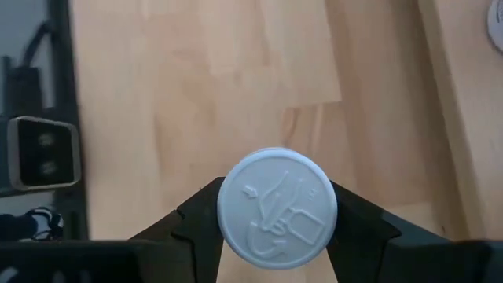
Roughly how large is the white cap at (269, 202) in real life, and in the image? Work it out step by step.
Real size ≈ 3.7 cm
Edges: (234, 167), (319, 252)
Size in pixels = √((319 − 234)² + (252 − 167)²) = 120 px
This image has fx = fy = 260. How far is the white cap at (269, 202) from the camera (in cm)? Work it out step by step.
Depth = focal length × real size ÷ size in pixels = 260 × 3.7 ÷ 120 = 8.0 cm
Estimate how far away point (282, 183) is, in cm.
8.0
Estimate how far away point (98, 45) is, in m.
0.195
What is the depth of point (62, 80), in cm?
19.1
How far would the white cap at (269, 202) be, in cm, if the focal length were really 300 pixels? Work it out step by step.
Depth = focal length × real size ÷ size in pixels = 300 × 3.7 ÷ 120 = 9.2 cm
